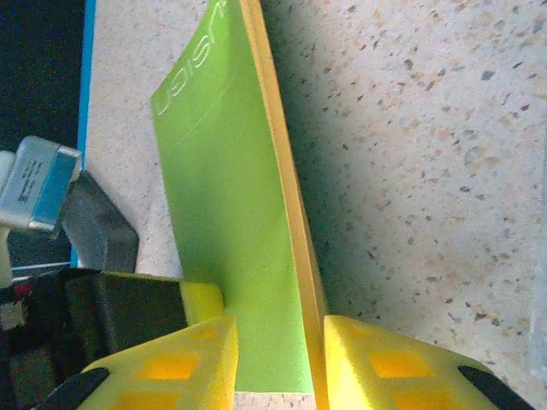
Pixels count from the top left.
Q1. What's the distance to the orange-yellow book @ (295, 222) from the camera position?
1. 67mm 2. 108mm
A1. 2. 108mm

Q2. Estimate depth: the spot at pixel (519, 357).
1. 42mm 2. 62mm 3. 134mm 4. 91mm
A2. 4. 91mm

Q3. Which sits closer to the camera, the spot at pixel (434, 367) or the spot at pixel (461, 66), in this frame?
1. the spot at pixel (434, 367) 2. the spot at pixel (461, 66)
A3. 1. the spot at pixel (434, 367)

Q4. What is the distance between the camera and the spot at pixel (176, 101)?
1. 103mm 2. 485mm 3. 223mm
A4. 3. 223mm

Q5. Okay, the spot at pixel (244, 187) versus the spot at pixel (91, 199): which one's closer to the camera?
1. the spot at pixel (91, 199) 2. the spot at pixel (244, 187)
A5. 2. the spot at pixel (244, 187)

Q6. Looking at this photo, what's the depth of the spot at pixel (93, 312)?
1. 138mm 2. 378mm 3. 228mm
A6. 1. 138mm

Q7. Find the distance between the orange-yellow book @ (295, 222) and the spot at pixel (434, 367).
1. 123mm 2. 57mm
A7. 2. 57mm

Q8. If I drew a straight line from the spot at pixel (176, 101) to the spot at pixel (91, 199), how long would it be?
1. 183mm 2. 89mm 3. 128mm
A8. 1. 183mm

